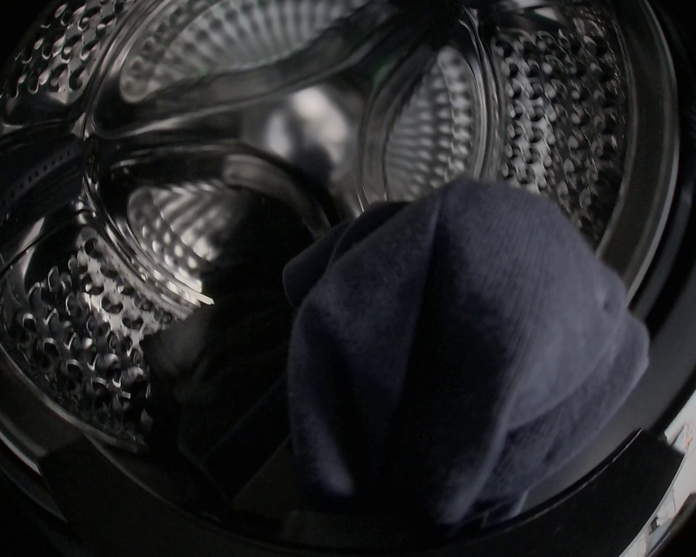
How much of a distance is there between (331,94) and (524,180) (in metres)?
0.227

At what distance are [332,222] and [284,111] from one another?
0.117m

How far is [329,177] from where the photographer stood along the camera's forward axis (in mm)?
180

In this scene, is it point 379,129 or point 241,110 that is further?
point 379,129

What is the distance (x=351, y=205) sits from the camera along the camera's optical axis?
20.6 centimetres

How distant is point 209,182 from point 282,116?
91mm

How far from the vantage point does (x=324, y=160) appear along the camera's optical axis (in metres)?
0.167

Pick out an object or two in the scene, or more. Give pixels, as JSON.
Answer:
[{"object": "perforated steel drum", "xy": [218, 95]}, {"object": "garment", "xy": [466, 343]}]

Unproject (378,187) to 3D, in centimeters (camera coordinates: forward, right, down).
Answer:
(20.0, 3.2, -9.6)

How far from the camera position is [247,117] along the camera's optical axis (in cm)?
12.7

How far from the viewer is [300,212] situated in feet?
0.643

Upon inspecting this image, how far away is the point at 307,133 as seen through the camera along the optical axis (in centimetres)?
14.7

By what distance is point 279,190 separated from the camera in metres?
0.178

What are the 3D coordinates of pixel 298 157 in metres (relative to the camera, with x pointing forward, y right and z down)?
(0.161, -0.044, -0.107)

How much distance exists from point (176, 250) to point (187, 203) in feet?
0.207

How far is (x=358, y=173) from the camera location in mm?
182
